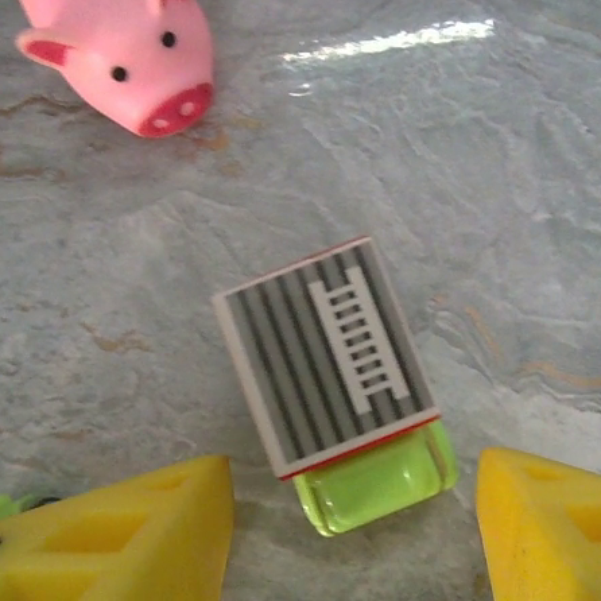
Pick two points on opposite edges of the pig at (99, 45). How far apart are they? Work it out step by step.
Actual span ≈ 3.5 cm
Endpoints: (18, 45), (210, 45)
Span in the image = 210 - 18 = 192 px
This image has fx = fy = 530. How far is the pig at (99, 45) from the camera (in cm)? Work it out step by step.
Distance from the camera = focal length × actual span / span in the image = 530 × 3.5 / 192 = 9.7 cm
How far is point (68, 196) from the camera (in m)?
0.117
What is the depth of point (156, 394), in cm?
11.2
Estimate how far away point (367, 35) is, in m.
0.120
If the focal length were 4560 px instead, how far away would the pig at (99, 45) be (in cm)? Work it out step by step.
Distance from the camera = focal length × actual span / span in the image = 4560 × 3.5 / 192 = 83.1 cm
